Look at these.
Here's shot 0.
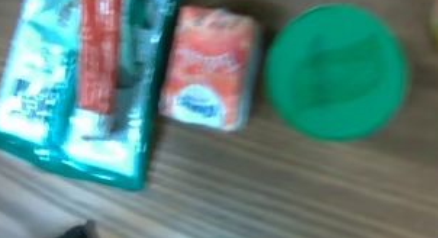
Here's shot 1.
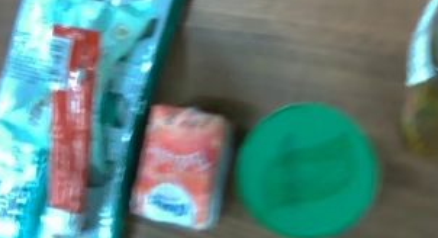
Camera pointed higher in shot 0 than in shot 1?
no

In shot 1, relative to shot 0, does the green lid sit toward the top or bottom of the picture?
bottom

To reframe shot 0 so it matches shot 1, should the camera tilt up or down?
up

